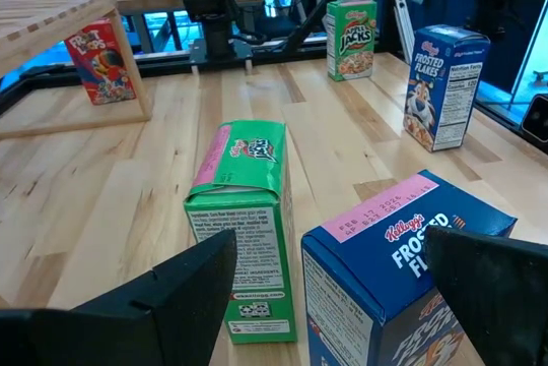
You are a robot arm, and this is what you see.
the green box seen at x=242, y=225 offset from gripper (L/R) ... 36 mm left
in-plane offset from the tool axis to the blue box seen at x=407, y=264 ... 25 mm right; 4 mm down
